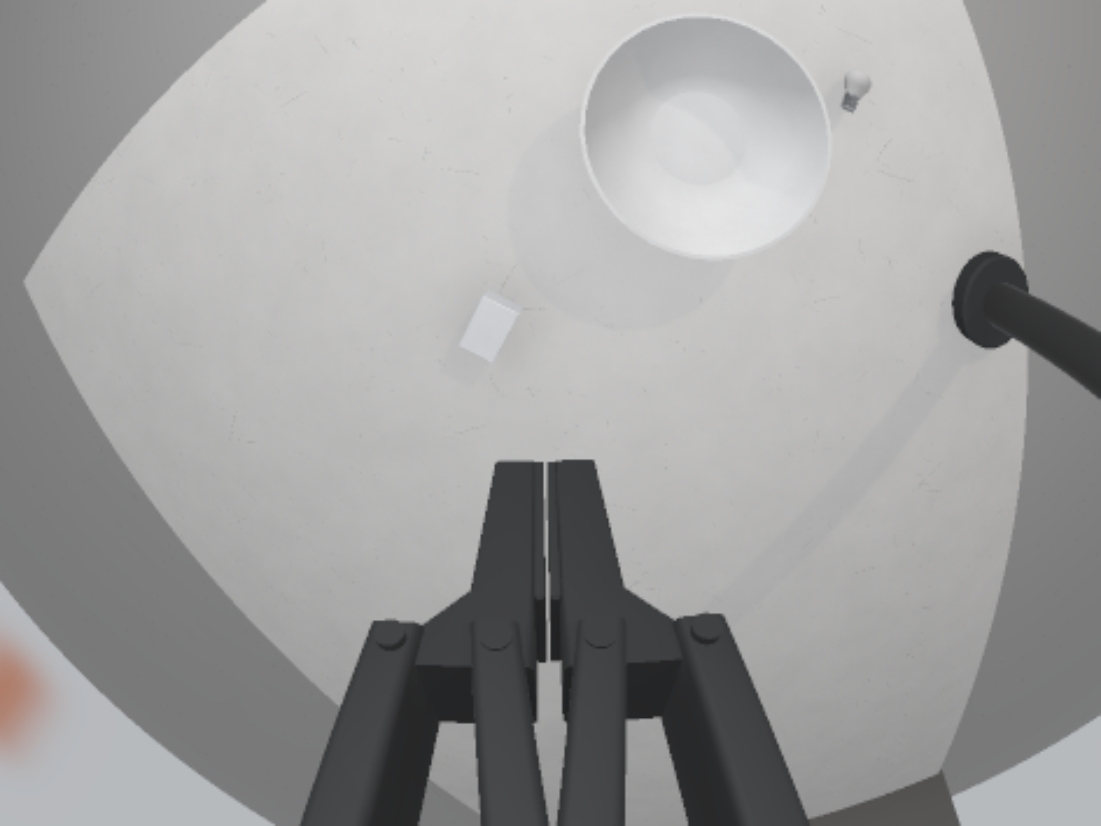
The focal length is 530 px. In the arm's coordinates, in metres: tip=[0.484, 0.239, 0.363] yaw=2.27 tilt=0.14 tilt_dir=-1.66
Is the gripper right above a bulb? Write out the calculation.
Bulb: pixel (854, 89)
Going straight down, the gripper lands at: (580, 251)
Error right in the picture ≈ 0.205 m
Error up in the picture ≈ 0.146 m
Picture right, in the arm's axes = (cos(yaw), sin(yaw)) = (cos(2.27), sin(2.27)) = (-0.644, 0.765)
Picture up, in the arm's axes = (-sin(yaw), cos(yaw)) = (-0.765, -0.644)
Move = error right * picture right + error up * picture up = 0.205 * (-0.644, 0.765) + 0.146 * (-0.765, -0.644) = (-0.244, 0.063) m
New position = tip + move = (0.484, 0.239) + (-0.244, 0.063) = (0.240, 0.302) m
Length of the move = sqrt((-0.244)^2 + 0.063^2) = 0.252 m
Lined up (within 0.02 m)? 0.252 >= 0.02, so no
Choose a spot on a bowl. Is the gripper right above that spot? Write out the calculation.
Bowl: pixel (705, 136)
Going straight down, the gripper lands at: (580, 251)
Error right in the picture ≈ 0.091 m
Error up in the picture ≈ 0.093 m
Picture right, in the arm's axes = (cos(yaw), sin(yaw)) = (cos(2.27), sin(2.27)) = (-0.644, 0.765)
Picture up, in the arm's axes = (-sin(yaw), cos(yaw)) = (-0.765, -0.644)
Move = error right * picture right + error up * picture up = 0.091 * (-0.644, 0.765) + 0.093 * (-0.765, -0.644) = (-0.130, 0.010) m
New position = tip + move = (0.484, 0.239) + (-0.130, 0.010) = (0.354, 0.249) m
Length of the move = sqrt((-0.130)^2 + 0.010^2) = 0.130 m
Lined up (within 0.02 m)? 0.130 >= 0.02, so no
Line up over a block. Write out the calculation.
Block: pixel (491, 325)
Going straight down, the gripper lands at: (580, 251)
Error right in the picture ≈ -0.068 m
Error up in the picture ≈ -0.053 m
Picture right, in the arm's axes = (cos(yaw), sin(yaw)) = (cos(2.27), sin(2.27)) = (-0.644, 0.765)
Picture up, in the arm's axes = (-sin(yaw), cos(yaw)) = (-0.765, -0.644)
Move = error right * picture right + error up * picture up = -0.068 * (-0.644, 0.765) + (-0.053) * (-0.765, -0.644) = (0.084, -0.018) m
New position = tip + move = (0.484, 0.239) + (0.084, -0.018) = (0.568, 0.221) m
Length of the move = sqrt(0.084^2 + (-0.018)^2) = 0.086 m
Already lined up (within 0.02 m)? 0.086 >= 0.02, so no
